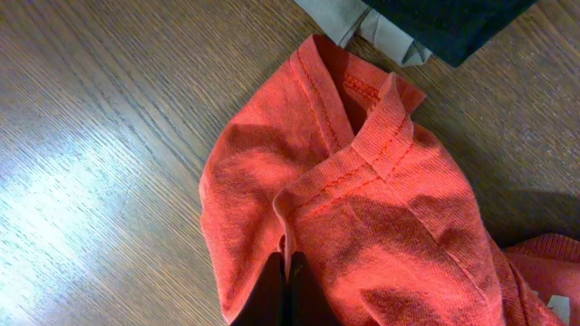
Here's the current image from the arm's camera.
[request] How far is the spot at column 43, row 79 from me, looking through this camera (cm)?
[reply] 18.1 centimetres
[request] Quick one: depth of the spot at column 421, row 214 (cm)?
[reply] 11.8 centimetres
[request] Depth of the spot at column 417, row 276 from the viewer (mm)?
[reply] 114 millimetres
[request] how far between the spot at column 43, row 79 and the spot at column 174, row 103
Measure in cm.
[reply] 9.0 centimetres
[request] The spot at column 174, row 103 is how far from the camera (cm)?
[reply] 16.8 centimetres
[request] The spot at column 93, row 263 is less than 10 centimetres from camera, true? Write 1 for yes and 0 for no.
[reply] 0
